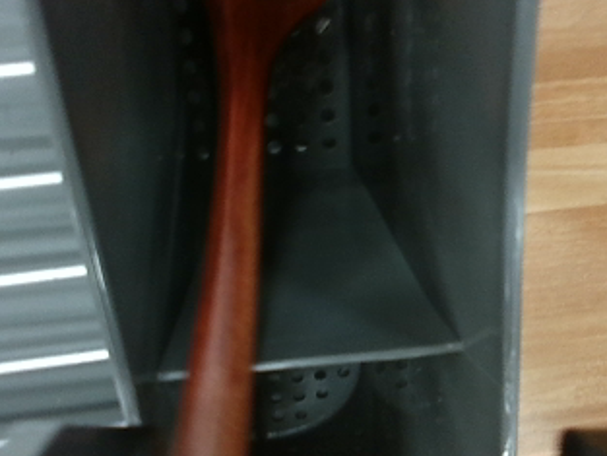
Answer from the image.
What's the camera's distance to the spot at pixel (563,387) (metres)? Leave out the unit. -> 0.291
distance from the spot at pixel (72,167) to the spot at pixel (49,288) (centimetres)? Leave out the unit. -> 15.3
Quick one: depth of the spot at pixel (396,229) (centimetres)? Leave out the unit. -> 13.1
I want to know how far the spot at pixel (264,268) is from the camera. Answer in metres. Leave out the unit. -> 0.122
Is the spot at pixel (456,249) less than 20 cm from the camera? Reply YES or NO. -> YES.
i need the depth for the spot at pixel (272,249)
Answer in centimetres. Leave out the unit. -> 13.0
